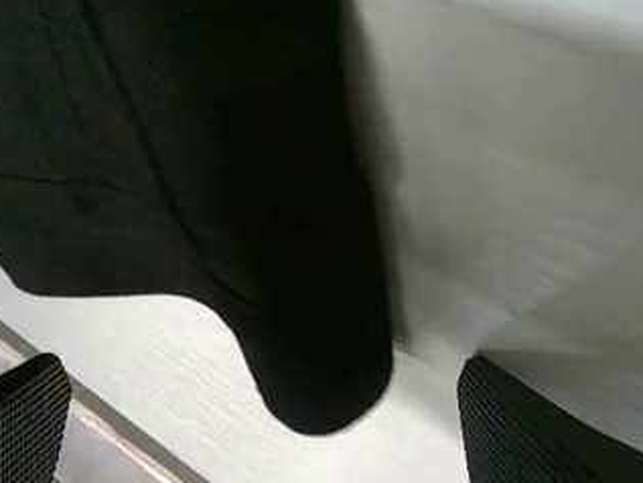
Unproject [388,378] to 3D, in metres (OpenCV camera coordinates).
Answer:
(0.014, 0.028, 0.163)

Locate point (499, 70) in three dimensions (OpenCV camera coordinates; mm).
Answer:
(22, -21, 99)

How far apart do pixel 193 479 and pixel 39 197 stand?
259 mm

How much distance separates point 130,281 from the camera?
7.23 inches

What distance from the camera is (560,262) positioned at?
0.114m

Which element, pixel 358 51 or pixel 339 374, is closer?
pixel 358 51

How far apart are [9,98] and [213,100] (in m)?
0.063

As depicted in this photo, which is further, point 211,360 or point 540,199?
point 211,360

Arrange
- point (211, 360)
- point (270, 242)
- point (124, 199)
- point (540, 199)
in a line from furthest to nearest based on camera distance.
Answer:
point (211, 360) > point (124, 199) > point (270, 242) > point (540, 199)

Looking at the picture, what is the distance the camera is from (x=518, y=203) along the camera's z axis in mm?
112

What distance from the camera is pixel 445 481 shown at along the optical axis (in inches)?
7.53

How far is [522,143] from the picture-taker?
0.104 metres

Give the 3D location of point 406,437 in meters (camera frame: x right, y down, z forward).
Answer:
(0.020, 0.047, 0.189)

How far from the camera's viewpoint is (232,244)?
0.131m

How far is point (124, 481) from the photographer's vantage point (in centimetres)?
53.5

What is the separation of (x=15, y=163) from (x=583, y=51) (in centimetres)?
12.6

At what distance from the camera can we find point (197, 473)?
38.6 centimetres

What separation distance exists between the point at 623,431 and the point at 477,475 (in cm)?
2.5

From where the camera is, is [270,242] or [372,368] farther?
[372,368]

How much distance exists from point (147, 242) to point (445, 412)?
72mm

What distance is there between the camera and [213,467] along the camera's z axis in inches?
13.67

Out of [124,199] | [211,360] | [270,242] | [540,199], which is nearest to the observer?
[540,199]
